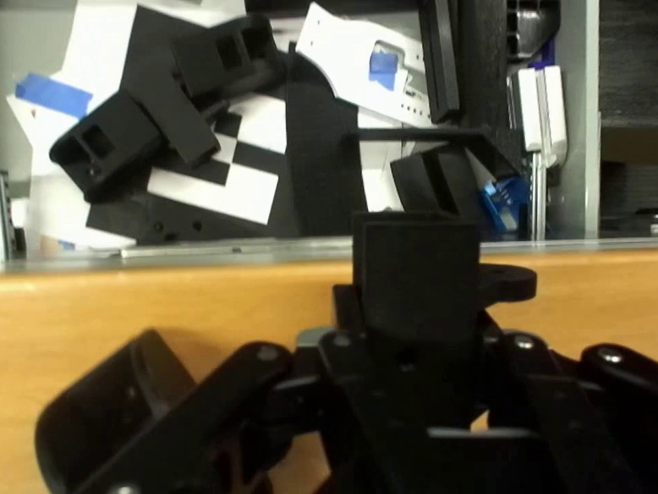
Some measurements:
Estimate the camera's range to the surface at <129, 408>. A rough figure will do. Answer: 18 centimeters
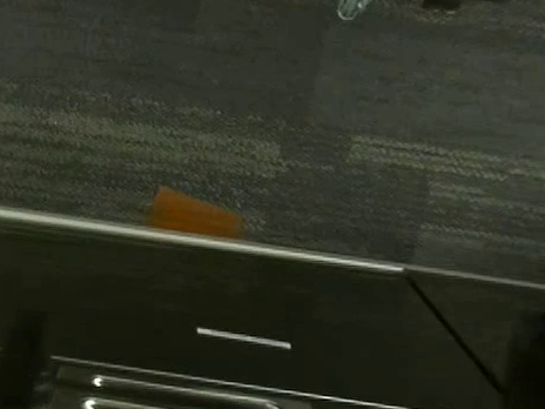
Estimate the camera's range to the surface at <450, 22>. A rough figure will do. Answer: 125 centimeters
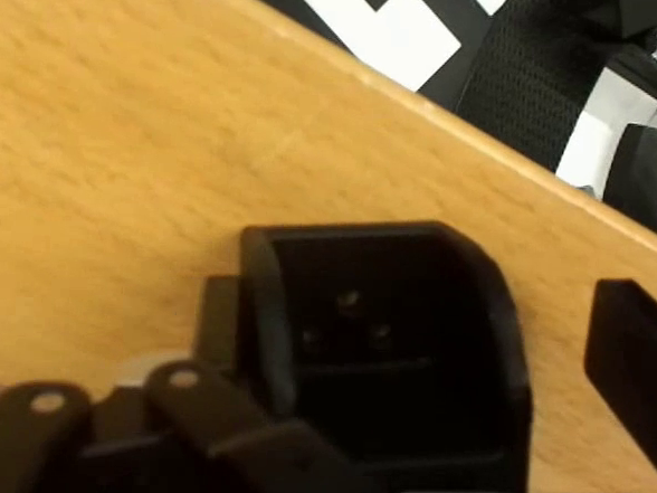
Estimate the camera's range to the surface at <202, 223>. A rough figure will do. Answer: 17 centimeters
